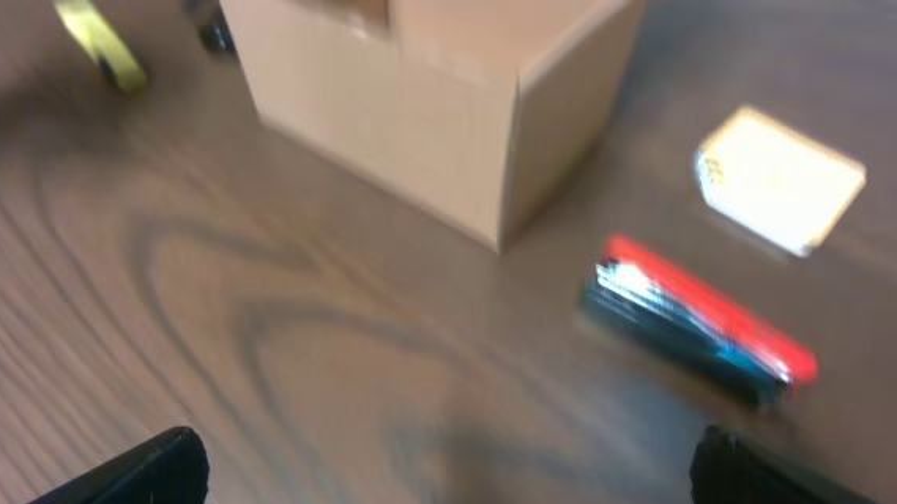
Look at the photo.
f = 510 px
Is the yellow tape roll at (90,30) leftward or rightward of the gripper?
Left.
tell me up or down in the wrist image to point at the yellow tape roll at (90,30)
Up.
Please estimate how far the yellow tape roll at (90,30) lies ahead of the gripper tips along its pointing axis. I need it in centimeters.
Roughly 35.2 centimetres.
